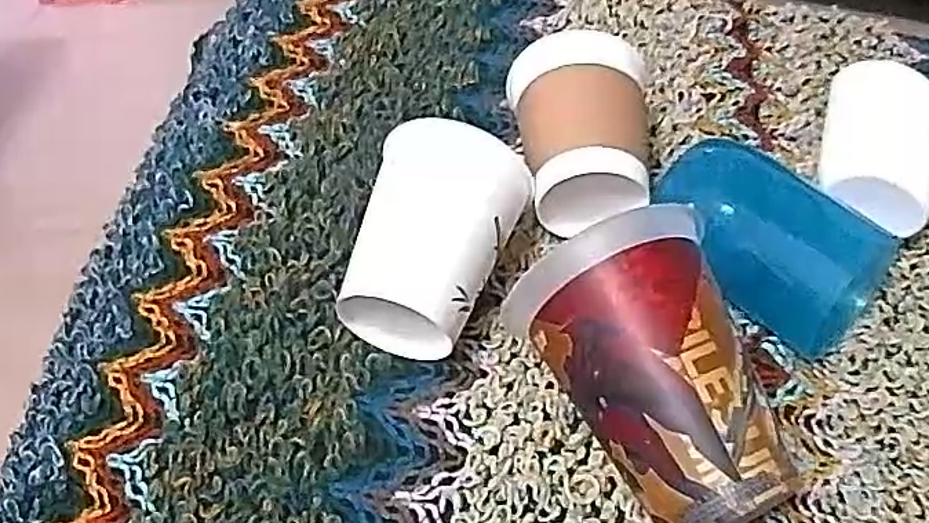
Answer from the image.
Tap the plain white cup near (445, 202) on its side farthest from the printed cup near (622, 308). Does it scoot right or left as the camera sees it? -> right
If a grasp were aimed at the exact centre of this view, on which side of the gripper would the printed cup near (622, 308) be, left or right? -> right
